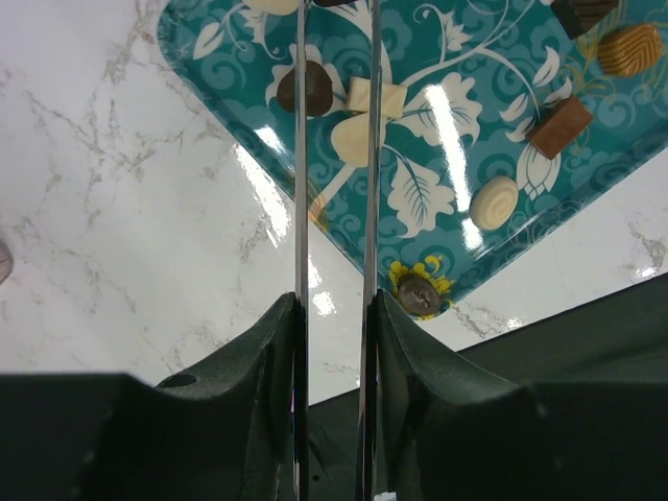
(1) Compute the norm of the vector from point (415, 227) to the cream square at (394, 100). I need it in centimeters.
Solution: 9 cm
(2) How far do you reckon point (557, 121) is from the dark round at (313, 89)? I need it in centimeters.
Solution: 15 cm
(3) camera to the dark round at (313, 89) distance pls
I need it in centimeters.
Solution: 24 cm
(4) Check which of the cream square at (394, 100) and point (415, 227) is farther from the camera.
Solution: point (415, 227)
